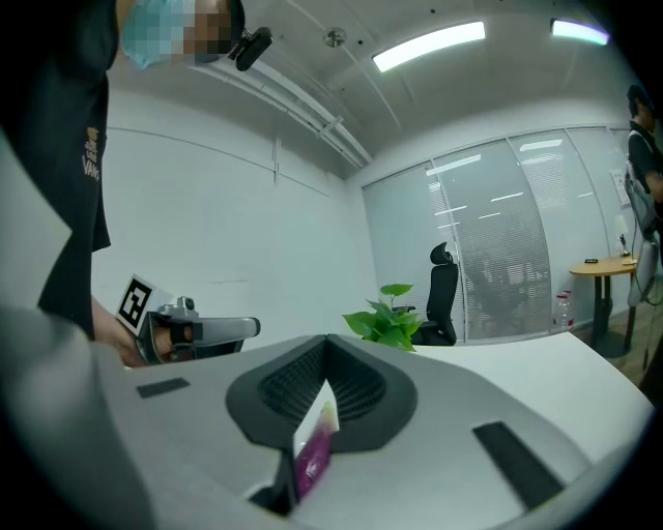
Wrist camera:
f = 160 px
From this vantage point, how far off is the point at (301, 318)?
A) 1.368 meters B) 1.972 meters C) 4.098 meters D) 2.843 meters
A
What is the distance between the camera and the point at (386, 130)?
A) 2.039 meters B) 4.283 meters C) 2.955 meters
A
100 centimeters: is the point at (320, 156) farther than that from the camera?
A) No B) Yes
B
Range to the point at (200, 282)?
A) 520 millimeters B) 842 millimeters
B
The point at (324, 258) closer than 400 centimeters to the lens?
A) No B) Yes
B
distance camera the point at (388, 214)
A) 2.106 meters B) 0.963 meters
A
